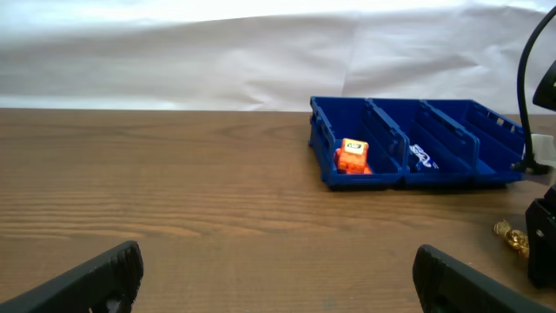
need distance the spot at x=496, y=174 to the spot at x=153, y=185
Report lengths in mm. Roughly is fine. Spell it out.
Four hundred seventy-six millimetres.

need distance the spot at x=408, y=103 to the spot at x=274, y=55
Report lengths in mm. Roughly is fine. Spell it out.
Two hundred sixty-three millimetres.

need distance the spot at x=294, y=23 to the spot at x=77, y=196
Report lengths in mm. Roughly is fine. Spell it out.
Four hundred forty-eight millimetres.

